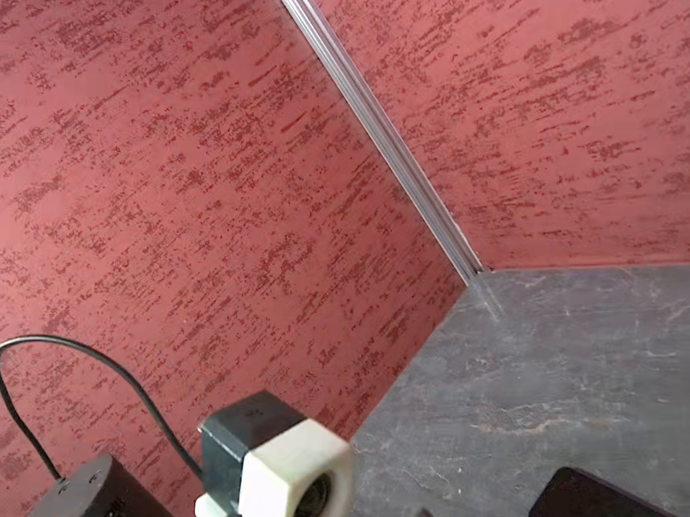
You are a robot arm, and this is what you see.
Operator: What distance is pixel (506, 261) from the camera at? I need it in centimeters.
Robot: Roughly 91.6cm
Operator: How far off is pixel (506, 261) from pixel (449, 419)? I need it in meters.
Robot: Roughly 0.358m
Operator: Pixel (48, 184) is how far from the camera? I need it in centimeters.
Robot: Roughly 62.4cm
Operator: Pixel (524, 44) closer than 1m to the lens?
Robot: Yep
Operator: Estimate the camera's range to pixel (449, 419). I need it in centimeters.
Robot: Roughly 67.5cm
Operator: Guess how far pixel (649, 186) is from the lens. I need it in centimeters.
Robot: Roughly 62.4cm
